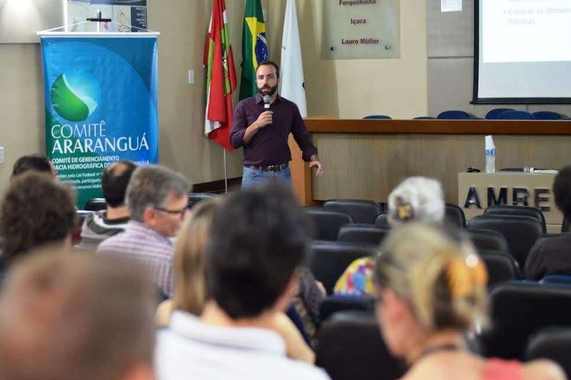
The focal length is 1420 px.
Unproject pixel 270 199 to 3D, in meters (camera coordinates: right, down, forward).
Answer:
(-0.03, 0.02, 2.62)

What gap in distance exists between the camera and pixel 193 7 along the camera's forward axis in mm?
16730

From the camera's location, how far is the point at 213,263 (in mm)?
2564

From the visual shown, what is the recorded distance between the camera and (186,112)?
16642 millimetres

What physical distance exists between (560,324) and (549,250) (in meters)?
1.17

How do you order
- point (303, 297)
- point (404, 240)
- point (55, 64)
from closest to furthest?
point (404, 240)
point (303, 297)
point (55, 64)

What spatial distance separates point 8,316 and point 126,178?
469 cm

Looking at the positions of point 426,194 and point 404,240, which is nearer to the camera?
point 404,240

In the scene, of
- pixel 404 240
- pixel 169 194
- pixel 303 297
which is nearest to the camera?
pixel 404 240

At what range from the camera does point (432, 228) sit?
2.50 metres

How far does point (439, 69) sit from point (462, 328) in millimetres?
14848

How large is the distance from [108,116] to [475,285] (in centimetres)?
1060

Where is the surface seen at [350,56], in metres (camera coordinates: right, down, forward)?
(0.82, -1.70, 18.09)

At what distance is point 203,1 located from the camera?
1705 cm

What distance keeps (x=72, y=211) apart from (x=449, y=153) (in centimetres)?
811

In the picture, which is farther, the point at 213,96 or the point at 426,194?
the point at 213,96

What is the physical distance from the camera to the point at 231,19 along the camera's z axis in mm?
17720

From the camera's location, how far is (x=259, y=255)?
8.25 ft

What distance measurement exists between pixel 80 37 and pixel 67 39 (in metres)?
0.17

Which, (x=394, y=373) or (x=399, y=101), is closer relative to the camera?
(x=394, y=373)

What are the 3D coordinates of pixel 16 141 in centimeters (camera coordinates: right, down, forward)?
(-244, -44, 1290)

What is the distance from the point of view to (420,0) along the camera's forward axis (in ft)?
56.6

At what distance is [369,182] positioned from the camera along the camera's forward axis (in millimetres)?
12698
